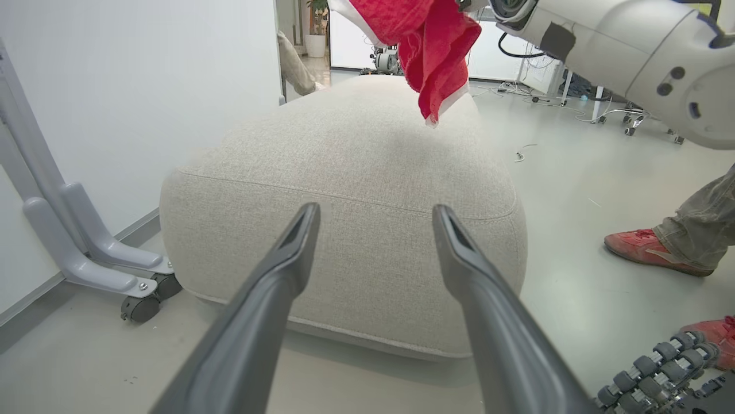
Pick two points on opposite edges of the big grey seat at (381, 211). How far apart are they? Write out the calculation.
Real size: about 48.5 cm
Edges: (183, 165), (526, 245)
Size in the image = sqrt((526 - 183)^2 + (245 - 165)^2) = 352 px
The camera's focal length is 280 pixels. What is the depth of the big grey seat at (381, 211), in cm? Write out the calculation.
Distance = focal length * real size / size in the image = 280 * 48.5 / 352 = 38.6 cm
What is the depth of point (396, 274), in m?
0.349
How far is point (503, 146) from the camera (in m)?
1.560
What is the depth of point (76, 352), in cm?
47.2
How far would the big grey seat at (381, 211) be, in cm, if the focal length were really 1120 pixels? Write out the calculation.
Distance = focal length * real size / size in the image = 1120 * 48.5 / 352 = 154.3 cm
